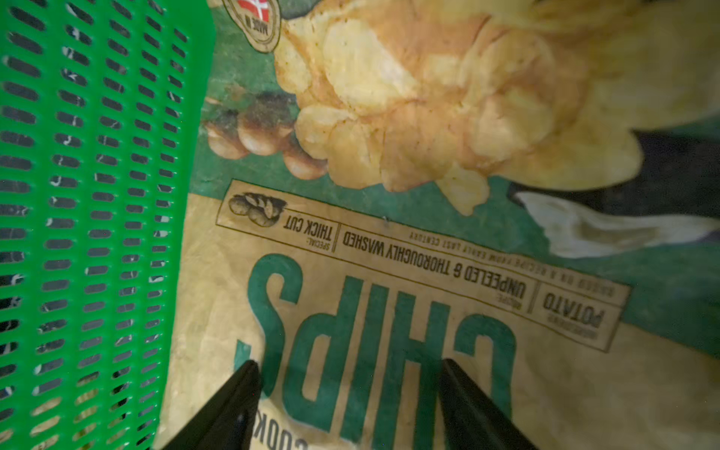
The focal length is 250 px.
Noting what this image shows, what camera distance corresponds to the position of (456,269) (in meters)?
0.093

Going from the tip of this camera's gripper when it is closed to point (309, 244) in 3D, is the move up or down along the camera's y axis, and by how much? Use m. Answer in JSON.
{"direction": "up", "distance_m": 0.044}

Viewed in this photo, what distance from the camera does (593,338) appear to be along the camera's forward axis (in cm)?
8.3

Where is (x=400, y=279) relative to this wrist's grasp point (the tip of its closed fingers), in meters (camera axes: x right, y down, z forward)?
(0.019, -0.032, 0.002)

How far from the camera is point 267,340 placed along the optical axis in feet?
0.331

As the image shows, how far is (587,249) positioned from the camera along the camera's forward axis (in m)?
0.082

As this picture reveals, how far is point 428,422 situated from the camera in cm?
9.3

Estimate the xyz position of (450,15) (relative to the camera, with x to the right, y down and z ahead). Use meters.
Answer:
(0.032, -0.063, 0.080)

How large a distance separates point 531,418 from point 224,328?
0.388ft

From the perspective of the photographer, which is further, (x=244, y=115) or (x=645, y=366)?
(x=244, y=115)

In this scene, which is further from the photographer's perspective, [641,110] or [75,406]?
[75,406]

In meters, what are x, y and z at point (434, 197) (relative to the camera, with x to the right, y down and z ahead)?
(0.033, -0.011, 0.096)

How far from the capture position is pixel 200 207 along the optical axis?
116 mm

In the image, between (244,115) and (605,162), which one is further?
(244,115)

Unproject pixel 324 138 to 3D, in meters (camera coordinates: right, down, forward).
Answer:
(-0.010, -0.034, 0.104)

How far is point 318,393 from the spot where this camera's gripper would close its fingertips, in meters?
0.014

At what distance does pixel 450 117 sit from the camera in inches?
3.55

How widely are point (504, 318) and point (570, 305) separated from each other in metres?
0.021

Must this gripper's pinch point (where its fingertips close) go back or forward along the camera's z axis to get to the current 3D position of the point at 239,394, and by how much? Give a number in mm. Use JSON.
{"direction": "back", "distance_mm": 19}

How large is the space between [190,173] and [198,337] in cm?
7.0

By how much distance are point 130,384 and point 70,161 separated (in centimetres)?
8.9

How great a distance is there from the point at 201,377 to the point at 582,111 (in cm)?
17.0

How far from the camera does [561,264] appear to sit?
87 millimetres

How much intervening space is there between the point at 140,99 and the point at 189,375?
0.111 m

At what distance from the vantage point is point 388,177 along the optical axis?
0.099m
